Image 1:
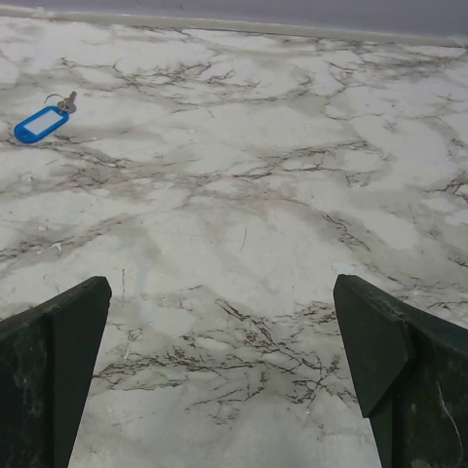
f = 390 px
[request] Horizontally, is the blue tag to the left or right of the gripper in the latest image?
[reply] left
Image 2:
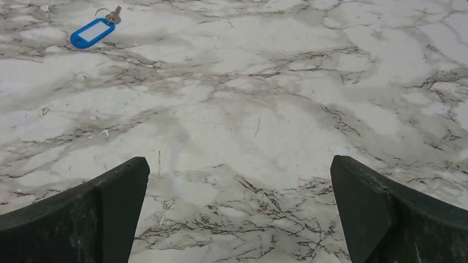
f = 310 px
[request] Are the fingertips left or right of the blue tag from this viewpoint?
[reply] right
